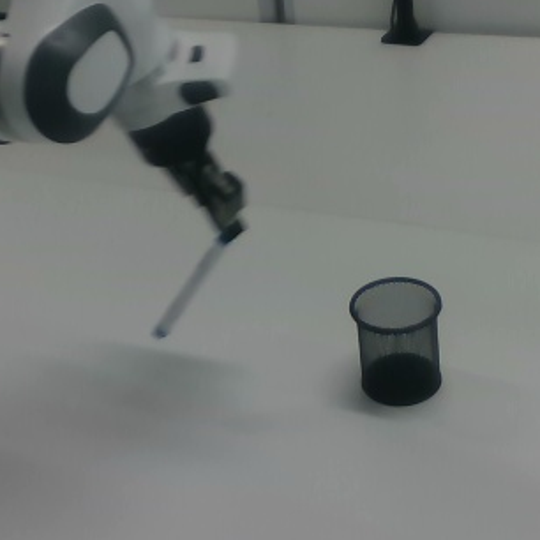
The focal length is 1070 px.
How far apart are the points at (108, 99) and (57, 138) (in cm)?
5.0
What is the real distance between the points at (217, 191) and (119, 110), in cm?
12.1
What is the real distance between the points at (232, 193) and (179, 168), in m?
0.071
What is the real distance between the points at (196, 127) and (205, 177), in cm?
4.8
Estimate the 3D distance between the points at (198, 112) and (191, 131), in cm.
1.9
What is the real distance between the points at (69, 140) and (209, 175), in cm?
17.7
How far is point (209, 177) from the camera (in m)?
0.978
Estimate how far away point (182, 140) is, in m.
0.949
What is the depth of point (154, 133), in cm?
93.6
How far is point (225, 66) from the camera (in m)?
0.898
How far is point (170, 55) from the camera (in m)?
0.902
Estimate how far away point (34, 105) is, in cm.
79.6
